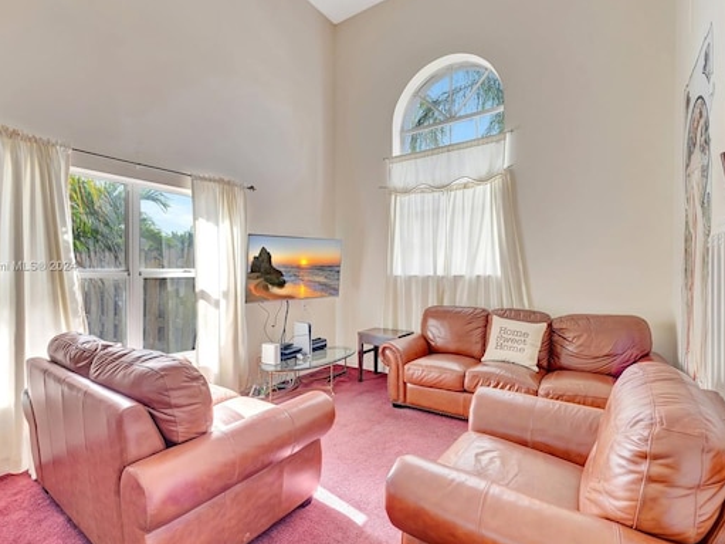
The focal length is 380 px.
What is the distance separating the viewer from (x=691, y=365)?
2492 mm

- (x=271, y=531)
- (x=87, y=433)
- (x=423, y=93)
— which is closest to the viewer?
(x=87, y=433)

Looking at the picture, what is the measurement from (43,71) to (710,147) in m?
3.97

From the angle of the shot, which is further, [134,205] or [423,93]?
[423,93]

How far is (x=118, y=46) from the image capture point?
2.69 meters

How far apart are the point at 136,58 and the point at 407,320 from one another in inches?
135

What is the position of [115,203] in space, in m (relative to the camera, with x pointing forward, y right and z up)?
(2.83, -1.91, 0.53)

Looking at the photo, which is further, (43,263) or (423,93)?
(423,93)

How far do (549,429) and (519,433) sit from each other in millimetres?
129

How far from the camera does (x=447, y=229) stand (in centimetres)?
396

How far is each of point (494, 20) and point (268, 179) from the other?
108 inches

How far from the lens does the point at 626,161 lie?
3198 mm

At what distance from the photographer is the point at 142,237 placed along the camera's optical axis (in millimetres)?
2984

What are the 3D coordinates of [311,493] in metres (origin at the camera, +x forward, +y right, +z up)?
(1.89, -0.26, -1.11)

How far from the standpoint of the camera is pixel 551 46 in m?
3.48

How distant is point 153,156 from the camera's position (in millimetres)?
2921

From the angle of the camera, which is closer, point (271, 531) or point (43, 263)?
point (271, 531)

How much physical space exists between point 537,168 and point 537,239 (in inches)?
26.0

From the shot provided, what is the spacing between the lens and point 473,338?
3.46 metres

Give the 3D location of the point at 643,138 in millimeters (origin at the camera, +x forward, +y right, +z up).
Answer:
(3140, 2285, 1090)

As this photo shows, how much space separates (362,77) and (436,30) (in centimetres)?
97

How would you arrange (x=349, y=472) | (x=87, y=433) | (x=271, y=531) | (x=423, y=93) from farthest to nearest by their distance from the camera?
(x=423, y=93), (x=349, y=472), (x=271, y=531), (x=87, y=433)

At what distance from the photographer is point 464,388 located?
297 centimetres
